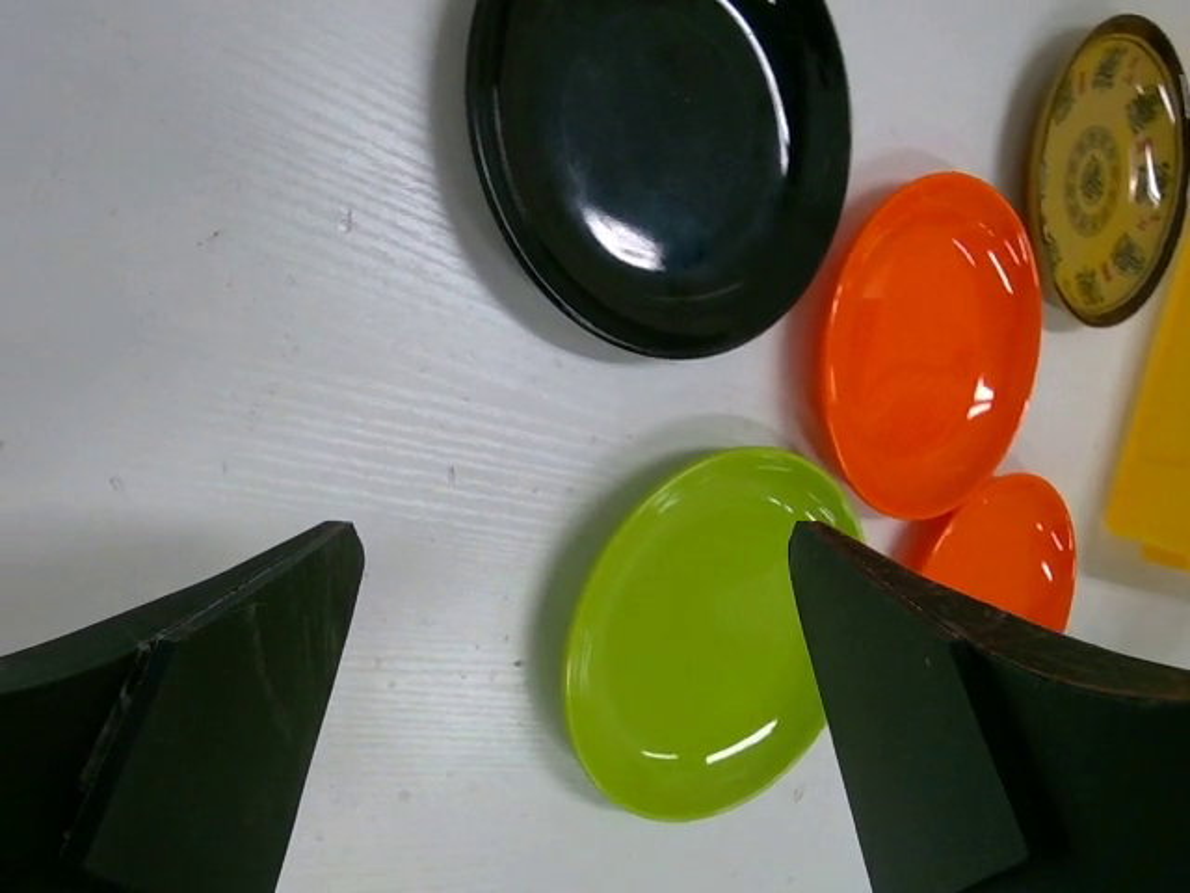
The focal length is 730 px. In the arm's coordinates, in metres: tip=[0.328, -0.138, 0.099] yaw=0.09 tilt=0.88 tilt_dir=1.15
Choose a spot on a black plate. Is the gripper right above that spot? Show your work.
Black plate: pixel (662, 140)
Going straight down, the gripper lands at: (434, 472)
Offset right in the image: about 0.080 m
Offset up in the image: about 0.106 m
Image right, in the arm's axes = (cos(yaw), sin(yaw)) = (cos(0.09), sin(0.09)) = (0.996, 0.090)
Image up, in the arm's axes = (-sin(yaw), cos(yaw)) = (-0.090, 0.996)
Move = offset right * image right + offset up * image up = 0.080 * (0.996, 0.090) + 0.106 * (-0.090, 0.996) = (0.070, 0.113) m
Target = tip + move = (0.328, -0.138) + (0.070, 0.113) = (0.398, -0.025) m
Distance to move = sqrt(0.070^2 + 0.113^2) = 0.133 m
Lined up (within 0.02 m)? 0.133 >= 0.02, so no
